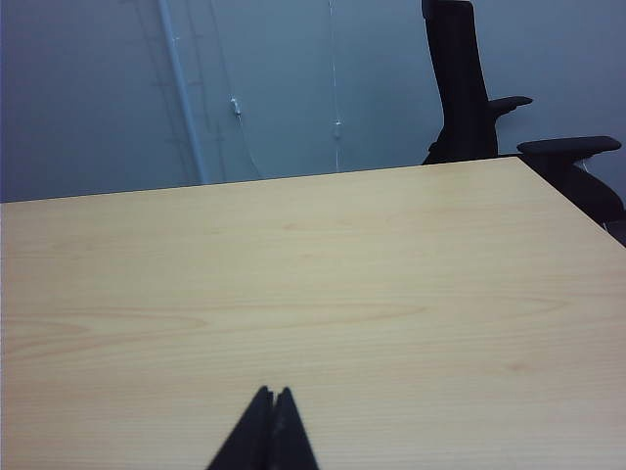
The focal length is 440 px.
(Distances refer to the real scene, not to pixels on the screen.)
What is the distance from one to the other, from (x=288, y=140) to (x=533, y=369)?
1.748 m

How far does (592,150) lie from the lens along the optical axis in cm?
128.6

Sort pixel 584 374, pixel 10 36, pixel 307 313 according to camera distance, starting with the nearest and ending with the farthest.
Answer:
pixel 584 374
pixel 307 313
pixel 10 36

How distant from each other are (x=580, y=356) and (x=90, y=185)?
216.1cm

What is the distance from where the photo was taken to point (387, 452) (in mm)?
270

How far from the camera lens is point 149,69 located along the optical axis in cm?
184.7

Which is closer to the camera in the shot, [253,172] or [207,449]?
[207,449]

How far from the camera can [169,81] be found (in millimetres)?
1869

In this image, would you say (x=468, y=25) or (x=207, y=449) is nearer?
(x=207, y=449)

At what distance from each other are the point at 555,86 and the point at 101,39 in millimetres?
1830

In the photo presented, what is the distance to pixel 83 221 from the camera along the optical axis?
661 millimetres

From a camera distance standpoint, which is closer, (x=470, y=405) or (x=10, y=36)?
(x=470, y=405)

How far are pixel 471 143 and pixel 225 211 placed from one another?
851mm

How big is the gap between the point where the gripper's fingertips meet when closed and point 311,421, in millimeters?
218

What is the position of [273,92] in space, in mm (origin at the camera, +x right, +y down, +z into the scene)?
(-191, -594, 1878)

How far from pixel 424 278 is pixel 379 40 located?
157.3cm

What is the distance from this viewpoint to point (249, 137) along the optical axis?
196.7 cm

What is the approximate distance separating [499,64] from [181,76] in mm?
1288

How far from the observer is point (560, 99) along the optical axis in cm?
181.2

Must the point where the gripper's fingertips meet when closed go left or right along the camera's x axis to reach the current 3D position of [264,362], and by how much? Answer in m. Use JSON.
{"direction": "left", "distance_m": 0.034}

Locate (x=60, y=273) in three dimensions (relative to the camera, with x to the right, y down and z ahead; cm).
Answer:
(-30.0, 4.6, 51.9)

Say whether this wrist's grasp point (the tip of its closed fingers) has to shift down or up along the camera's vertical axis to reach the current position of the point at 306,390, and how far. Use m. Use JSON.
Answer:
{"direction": "down", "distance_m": 0.075}

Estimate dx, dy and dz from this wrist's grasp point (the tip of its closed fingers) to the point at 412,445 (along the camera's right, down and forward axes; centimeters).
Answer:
(6.6, 9.2, 17.7)

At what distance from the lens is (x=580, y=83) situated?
1782 mm

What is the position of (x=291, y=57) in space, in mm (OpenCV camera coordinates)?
(-108, -717, 1815)

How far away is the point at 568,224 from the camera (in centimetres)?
50.1

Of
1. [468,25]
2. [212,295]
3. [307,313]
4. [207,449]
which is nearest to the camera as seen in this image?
[207,449]
